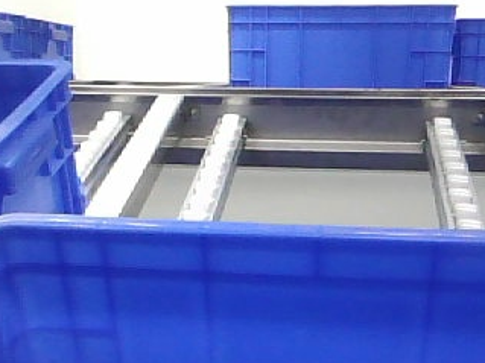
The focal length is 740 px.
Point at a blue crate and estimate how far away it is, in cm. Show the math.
Position in the image: (309, 46)
Edges: (230, 47), (450, 47)
Span in the image = 450 - 230 = 220 px
True span ~ 39.1 cm
Depth = focal length * true span / span in the image = 740 * 39.1 / 220 = 131.5 cm
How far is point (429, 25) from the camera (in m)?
1.30
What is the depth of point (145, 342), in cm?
49.2
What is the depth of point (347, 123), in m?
1.05
